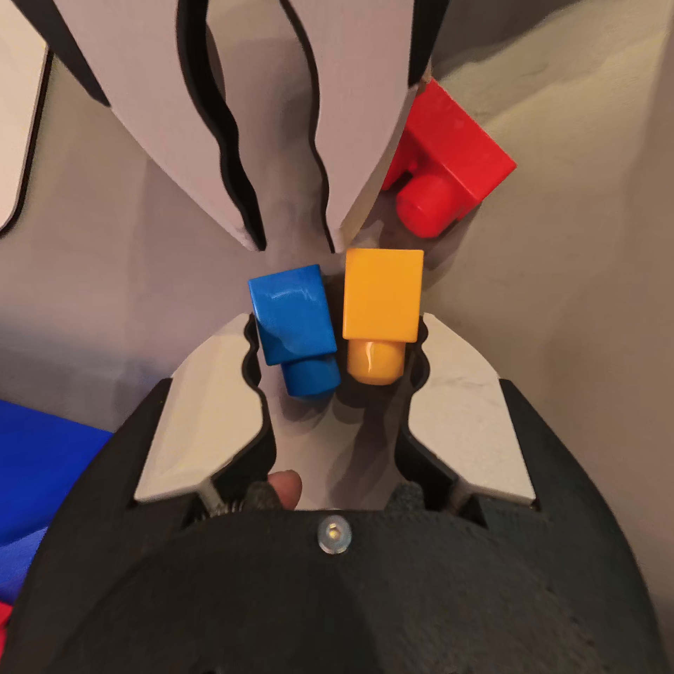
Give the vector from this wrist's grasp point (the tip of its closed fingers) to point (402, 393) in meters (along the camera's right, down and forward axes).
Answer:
(0.035, 0.040, 0.007)

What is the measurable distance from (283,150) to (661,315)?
20.6 cm

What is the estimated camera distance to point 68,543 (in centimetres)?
5.1

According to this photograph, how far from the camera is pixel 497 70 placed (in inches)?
5.39

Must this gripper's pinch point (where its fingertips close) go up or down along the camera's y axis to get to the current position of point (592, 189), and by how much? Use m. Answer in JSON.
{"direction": "up", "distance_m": 0.062}

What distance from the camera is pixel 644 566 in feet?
0.48

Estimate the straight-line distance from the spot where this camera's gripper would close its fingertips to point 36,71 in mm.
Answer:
200

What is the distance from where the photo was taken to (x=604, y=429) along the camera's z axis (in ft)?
0.47

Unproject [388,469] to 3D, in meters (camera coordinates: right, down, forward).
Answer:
(0.028, 0.072, 0.153)

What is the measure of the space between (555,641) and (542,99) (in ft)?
0.65

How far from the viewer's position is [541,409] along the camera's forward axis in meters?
0.15

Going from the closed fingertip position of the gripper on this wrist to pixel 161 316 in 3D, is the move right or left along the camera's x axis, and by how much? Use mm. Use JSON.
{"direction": "left", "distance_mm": 96}

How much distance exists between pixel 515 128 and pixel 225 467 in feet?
0.62

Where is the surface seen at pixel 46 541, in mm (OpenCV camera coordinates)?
(-53, 37, 51)

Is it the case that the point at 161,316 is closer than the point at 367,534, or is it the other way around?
the point at 367,534

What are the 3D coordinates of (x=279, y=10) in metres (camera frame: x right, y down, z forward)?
(-0.029, -0.162, 0.141)

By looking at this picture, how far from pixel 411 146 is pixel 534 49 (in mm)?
89

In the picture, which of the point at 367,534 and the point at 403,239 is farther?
the point at 403,239

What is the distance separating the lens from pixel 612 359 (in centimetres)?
14.2

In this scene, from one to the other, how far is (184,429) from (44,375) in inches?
6.11

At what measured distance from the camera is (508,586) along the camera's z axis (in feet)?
0.14

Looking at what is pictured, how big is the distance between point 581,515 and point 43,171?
0.26 meters

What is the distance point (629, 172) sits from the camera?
13.6 cm

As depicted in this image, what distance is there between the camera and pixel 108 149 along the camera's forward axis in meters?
0.15

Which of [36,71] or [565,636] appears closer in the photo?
[565,636]
